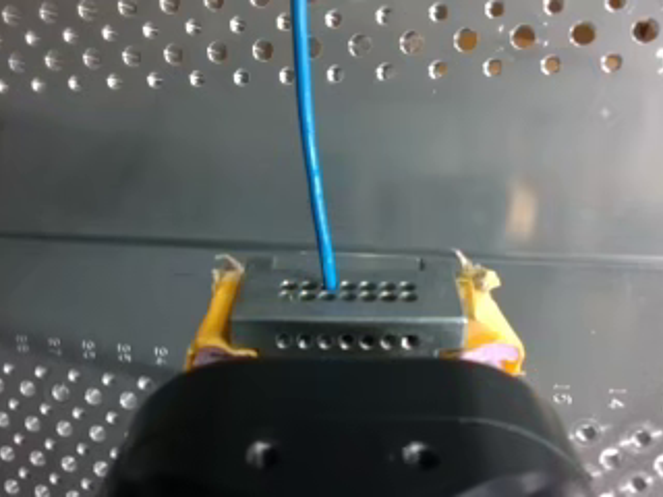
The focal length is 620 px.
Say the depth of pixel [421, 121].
24.0 cm
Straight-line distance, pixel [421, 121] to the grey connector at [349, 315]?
14.8 cm
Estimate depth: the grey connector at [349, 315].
10.9 cm
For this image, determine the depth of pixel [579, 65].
21.9 cm
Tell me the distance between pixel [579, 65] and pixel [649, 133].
3.4 cm
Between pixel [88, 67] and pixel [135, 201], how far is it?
6.2 cm
